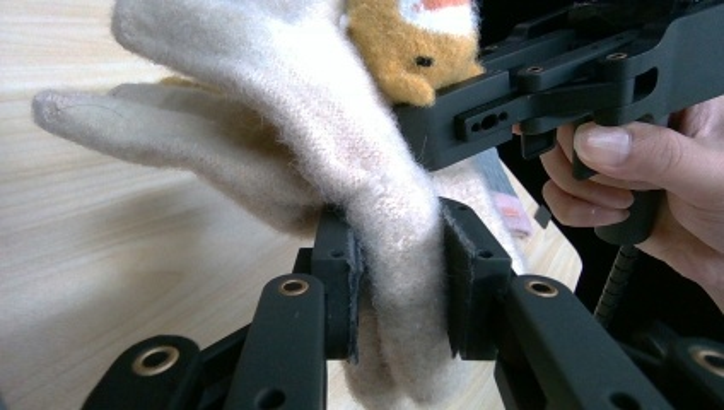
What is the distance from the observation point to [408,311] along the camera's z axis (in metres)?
0.086

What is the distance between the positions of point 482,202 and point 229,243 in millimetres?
169

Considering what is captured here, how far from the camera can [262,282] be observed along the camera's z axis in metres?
0.231

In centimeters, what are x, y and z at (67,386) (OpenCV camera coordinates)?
(-12.5, 7.7, 15.7)

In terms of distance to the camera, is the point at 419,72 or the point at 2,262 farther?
the point at 2,262

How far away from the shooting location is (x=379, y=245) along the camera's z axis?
0.280ft

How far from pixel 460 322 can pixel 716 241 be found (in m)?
0.145

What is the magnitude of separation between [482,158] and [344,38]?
1.366 feet

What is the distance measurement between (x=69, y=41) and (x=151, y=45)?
0.743ft

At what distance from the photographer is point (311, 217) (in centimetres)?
10.1

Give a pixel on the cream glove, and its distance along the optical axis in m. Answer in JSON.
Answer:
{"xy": [376, 171], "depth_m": 0.087}

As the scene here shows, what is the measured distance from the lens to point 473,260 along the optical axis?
71 mm

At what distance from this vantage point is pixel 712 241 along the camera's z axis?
6.03 inches

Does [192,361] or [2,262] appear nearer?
[192,361]

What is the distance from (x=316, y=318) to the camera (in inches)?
2.30

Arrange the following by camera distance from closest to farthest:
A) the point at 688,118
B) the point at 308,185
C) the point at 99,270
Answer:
the point at 308,185 → the point at 688,118 → the point at 99,270

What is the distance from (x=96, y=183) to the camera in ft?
0.679

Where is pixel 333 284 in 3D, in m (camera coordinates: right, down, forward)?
(-0.006, 0.016, 0.074)
